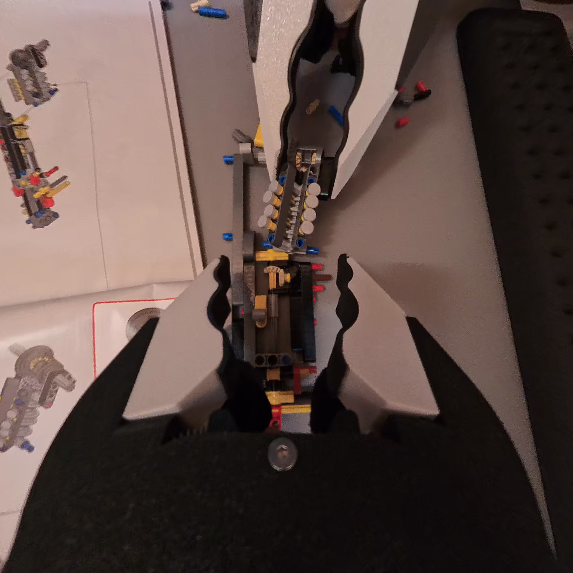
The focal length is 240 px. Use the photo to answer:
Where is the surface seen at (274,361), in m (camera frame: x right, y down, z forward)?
(-0.008, 0.046, 0.147)

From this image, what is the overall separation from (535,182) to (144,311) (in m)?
0.307

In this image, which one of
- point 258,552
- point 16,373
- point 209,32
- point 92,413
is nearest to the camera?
point 258,552

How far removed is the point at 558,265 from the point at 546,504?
0.169m

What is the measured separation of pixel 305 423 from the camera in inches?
6.43

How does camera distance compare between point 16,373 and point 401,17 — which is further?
point 16,373

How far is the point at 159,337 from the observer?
82 millimetres

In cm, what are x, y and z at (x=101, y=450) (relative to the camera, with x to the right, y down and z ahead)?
(-4.1, 3.6, 5.4)

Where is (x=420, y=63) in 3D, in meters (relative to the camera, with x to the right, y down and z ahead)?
(0.127, -0.212, 0.228)

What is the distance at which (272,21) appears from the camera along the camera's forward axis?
12.1 cm

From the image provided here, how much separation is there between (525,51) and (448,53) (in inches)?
2.41

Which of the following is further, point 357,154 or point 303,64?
point 303,64

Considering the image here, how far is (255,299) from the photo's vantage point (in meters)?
0.166

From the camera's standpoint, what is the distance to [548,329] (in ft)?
0.564

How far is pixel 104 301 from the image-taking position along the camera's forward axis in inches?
5.99

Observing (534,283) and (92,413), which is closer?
(92,413)

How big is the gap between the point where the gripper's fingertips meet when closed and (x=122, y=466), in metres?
0.120

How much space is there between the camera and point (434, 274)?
0.626 ft

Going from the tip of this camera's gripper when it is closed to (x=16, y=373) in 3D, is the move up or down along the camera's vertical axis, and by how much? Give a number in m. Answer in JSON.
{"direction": "down", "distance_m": 0.065}

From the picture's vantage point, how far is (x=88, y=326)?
0.149m

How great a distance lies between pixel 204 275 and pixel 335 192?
105mm

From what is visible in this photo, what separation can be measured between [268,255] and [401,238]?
10.9 cm

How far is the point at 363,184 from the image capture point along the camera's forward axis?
200 mm

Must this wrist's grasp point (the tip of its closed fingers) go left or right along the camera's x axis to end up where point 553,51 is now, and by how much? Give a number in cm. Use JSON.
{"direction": "right", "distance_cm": 24.0}

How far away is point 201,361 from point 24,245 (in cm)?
18.4

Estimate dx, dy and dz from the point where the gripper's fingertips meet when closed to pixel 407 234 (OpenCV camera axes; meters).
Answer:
(0.098, -0.028, 0.043)

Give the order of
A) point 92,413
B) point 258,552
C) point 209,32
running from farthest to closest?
point 209,32
point 92,413
point 258,552
